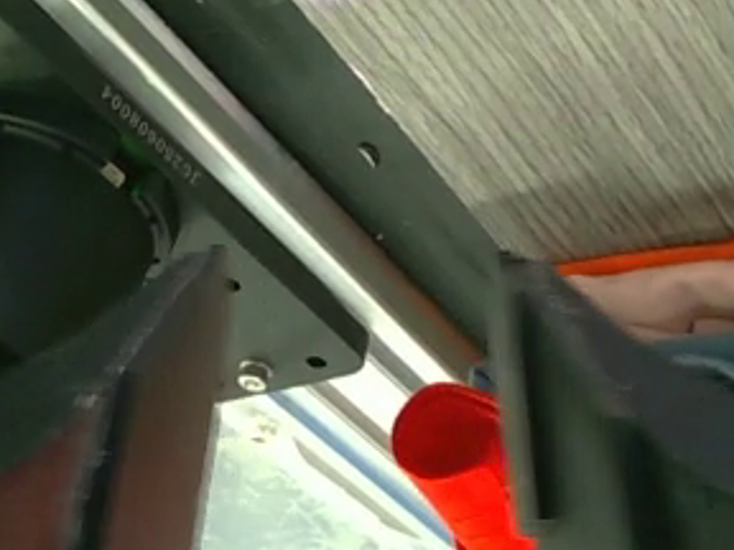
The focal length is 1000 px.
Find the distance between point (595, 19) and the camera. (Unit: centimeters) It's about 19.5 cm away.
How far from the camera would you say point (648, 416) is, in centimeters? 8.5 cm from the camera.
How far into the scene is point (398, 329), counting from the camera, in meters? The depth is 0.297 m.
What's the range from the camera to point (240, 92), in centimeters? I'd say 24.9 cm.
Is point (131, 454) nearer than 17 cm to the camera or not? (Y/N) Y
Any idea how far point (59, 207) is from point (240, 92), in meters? I get 0.056 m.
